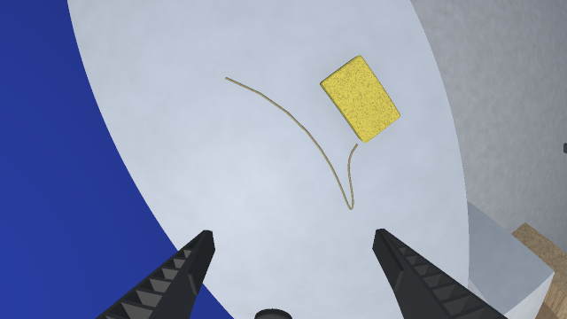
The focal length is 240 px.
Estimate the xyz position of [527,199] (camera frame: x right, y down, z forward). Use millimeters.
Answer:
(1879, 310, 1196)

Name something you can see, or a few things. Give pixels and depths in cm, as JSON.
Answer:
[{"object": "sponge", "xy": [361, 98], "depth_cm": 32.6}]

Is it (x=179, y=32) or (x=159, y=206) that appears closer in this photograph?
(x=179, y=32)

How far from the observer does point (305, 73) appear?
348 mm

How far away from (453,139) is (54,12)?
3.585ft

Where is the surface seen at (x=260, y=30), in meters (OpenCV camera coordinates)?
(-0.034, -0.193, 0.332)

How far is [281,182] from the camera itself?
0.396 m

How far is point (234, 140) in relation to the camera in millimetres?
379

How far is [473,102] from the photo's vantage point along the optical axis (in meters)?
1.043

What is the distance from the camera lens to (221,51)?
0.341 m

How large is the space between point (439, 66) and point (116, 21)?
1313 mm

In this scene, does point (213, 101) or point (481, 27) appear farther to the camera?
point (481, 27)

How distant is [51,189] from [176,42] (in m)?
0.405

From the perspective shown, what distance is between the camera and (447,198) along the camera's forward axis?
397 mm

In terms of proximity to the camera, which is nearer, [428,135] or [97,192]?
[428,135]

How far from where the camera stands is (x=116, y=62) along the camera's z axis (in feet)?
1.131

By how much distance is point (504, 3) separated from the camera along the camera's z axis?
2.780ft

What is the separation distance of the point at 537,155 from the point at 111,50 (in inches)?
90.93
